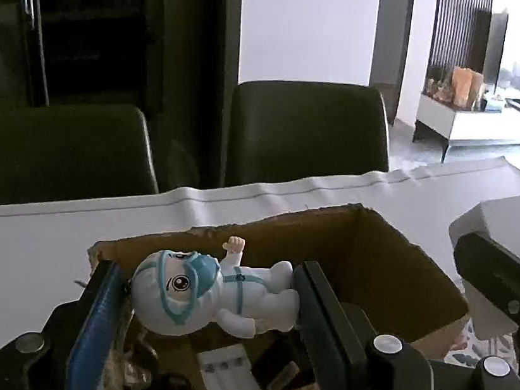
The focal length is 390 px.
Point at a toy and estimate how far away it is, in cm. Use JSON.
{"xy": [178, 290], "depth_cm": 10.1}
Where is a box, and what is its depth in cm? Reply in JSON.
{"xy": [371, 265], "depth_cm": 31.7}
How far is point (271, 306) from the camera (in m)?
0.100
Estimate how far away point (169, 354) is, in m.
0.336
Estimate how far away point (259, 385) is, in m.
0.305
